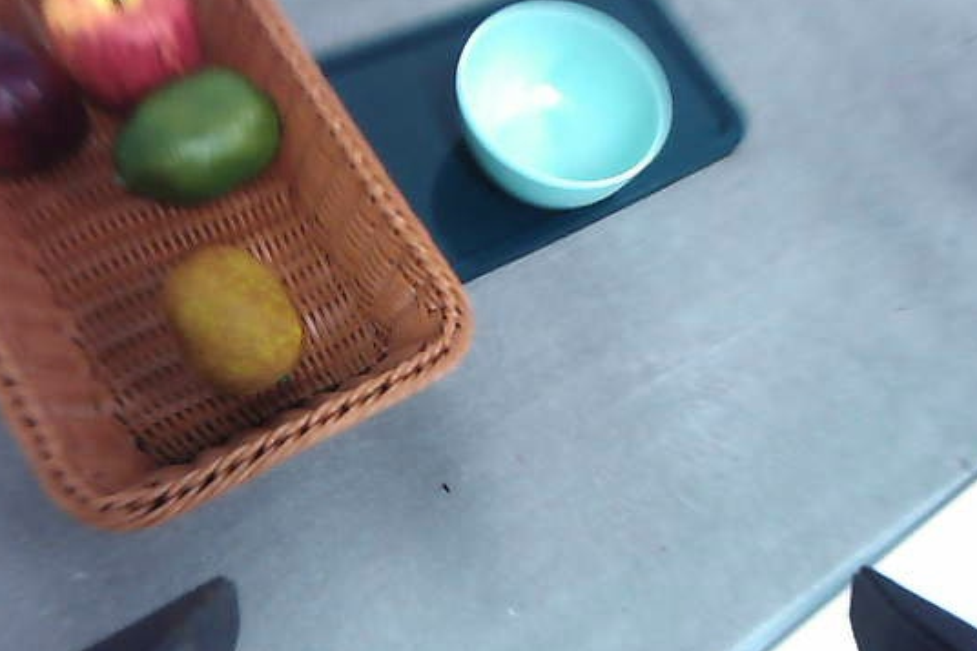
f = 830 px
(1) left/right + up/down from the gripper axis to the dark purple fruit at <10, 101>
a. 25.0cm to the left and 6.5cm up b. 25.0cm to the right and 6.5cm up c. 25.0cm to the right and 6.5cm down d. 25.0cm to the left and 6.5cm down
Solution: a
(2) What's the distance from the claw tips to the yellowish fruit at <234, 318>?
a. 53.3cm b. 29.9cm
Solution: b
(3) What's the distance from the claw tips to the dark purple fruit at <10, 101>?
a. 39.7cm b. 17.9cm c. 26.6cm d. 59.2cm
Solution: a
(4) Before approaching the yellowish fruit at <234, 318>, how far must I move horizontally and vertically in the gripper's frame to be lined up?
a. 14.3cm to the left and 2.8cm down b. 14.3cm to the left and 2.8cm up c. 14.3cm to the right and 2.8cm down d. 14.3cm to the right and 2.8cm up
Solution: a
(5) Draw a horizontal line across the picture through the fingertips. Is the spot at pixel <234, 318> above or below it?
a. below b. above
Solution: b
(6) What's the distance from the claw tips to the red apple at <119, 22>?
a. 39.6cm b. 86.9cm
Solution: a
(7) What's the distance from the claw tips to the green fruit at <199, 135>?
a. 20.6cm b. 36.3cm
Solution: b
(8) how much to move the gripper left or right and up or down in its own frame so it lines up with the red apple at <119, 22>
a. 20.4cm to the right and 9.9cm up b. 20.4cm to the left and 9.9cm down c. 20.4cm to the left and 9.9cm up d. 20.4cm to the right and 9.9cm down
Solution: c
